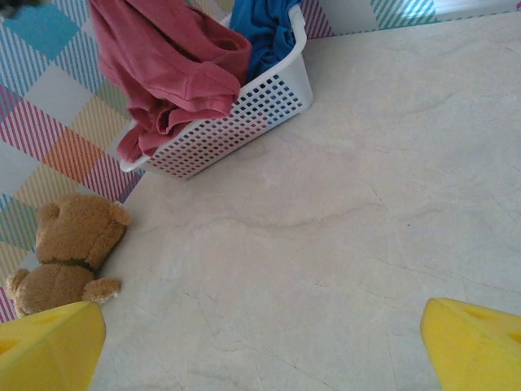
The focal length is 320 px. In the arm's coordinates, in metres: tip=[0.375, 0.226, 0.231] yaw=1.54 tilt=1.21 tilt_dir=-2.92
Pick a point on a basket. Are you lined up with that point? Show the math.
Basket: pixel (268, 103)
Spot straight below the gripper: below the picture
Offset right in the picture ~ -0.081 m
Offset up in the picture ~ 0.343 m
Picture right, in the arm's axes = (cos(yaw), sin(yaw)) = (cos(1.54), sin(1.54)) = (0.031, 1.000)
Picture up, in the arm's axes = (-sin(yaw), cos(yaw)) = (-1.000, 0.031)
Move = offset right * picture right + offset up * picture up = -0.081 * (0.031, 1.000) + 0.343 * (-1.000, 0.031) = (-0.346, -0.070) m
Target = tip + move = (0.375, 0.226) + (-0.346, -0.070) = (0.029, 0.156) m
Distance to move = sqrt((-0.346)**2 + (-0.070)**2) = 0.353 m
Lined up (within 0.02 m)? 0.353 >= 0.02, so no
